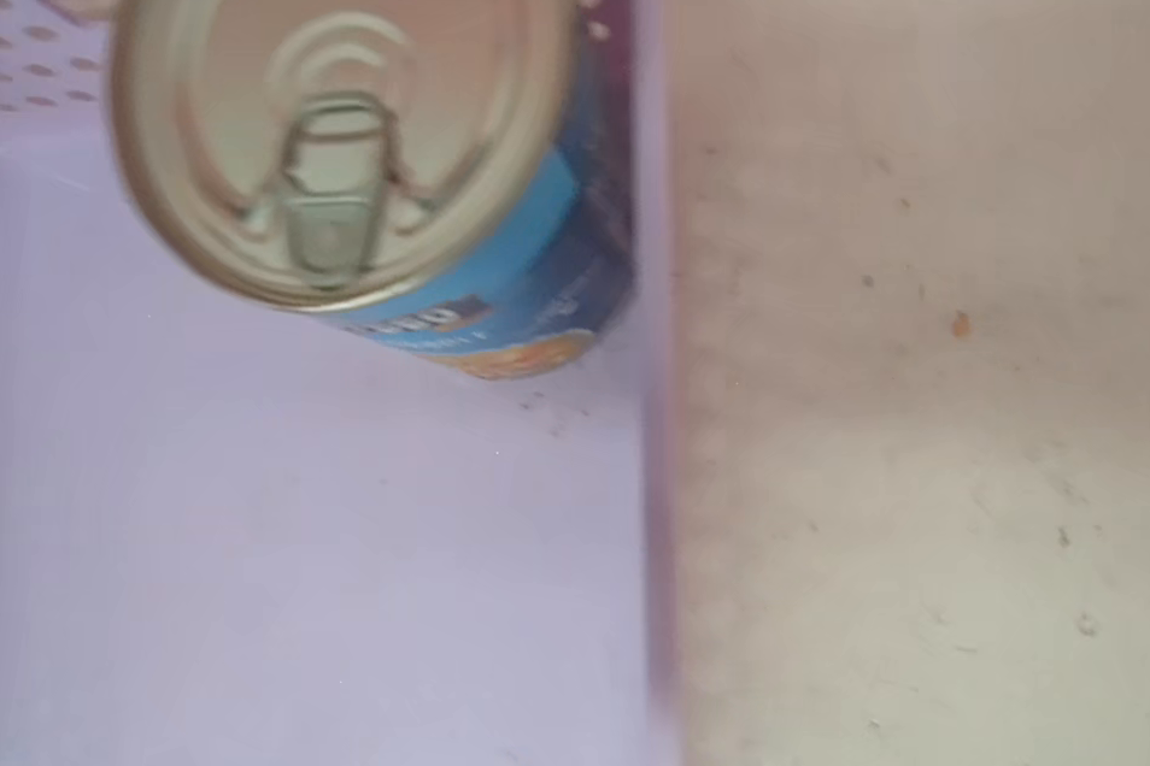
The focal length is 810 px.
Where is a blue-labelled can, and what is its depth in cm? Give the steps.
Pixel: (373, 157)
Endpoints: (122, 165), (589, 41)
Apparent span = √((589 − 122)² + (165 − 41)²) = 483 px
Real span ≈ 8.6 cm
Distance from the camera = focal length × real span ÷ apparent span = 810 × 8.6 ÷ 483 = 14.4 cm
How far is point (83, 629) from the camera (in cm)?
26.6
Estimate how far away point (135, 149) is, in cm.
14.6
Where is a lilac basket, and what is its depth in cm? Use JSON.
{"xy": [75, 543], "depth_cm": 27.0}
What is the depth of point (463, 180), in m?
0.14
